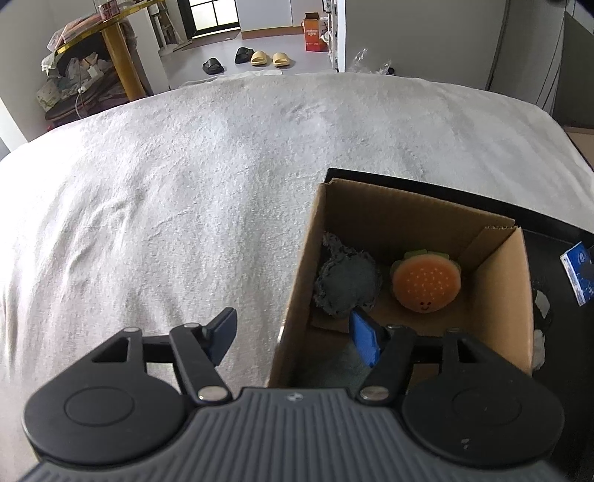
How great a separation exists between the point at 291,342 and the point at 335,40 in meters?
1.61

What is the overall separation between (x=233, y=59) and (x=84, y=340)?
1998 mm

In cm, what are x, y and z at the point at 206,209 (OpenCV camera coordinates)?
(-9.8, -4.2, 29.8)

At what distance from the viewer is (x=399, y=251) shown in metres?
0.20

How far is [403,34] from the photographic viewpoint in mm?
947

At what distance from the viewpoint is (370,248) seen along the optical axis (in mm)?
207

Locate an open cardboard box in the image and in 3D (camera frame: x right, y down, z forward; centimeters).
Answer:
(494, 297), at (14.3, 3.6, 15.8)

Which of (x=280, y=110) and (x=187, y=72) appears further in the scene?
(x=187, y=72)

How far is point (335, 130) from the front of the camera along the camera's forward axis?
36.2 cm

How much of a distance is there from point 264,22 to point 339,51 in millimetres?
1124

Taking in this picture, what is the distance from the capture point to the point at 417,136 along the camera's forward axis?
347mm

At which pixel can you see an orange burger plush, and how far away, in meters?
(427, 284), 0.181 meters

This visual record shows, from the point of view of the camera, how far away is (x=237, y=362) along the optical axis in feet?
0.66

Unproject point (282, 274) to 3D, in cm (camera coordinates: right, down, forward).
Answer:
(-1.0, 2.5, 24.4)

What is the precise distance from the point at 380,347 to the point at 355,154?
288 millimetres

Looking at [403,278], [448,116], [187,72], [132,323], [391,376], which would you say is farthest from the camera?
[187,72]

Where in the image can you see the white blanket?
(186, 204)

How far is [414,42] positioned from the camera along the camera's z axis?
97.1cm

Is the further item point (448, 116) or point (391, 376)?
point (448, 116)

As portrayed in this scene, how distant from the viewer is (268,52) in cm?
160.6
